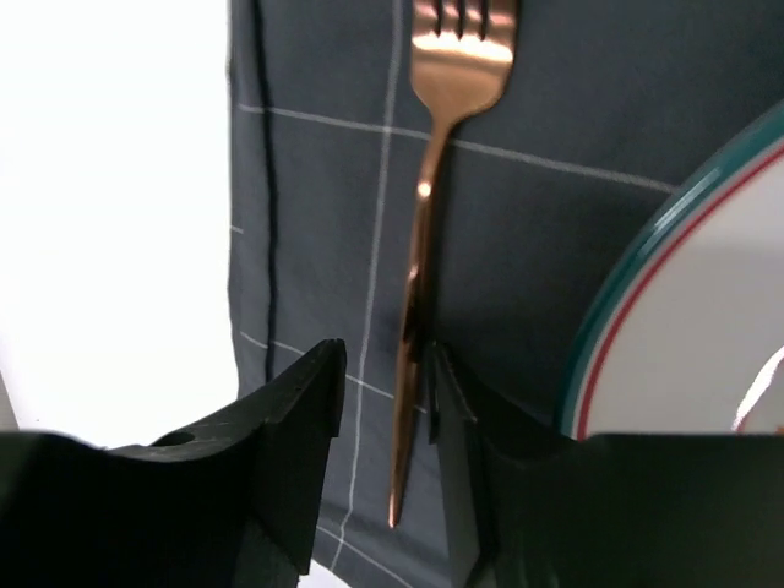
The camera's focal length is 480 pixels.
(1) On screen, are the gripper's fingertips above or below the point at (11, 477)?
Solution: above
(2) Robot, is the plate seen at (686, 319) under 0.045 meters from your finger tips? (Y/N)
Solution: N
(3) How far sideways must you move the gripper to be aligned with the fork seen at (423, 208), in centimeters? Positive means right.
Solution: +1.1
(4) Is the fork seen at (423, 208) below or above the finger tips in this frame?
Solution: above
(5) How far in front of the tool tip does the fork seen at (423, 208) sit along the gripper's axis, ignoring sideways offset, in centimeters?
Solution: 2.3
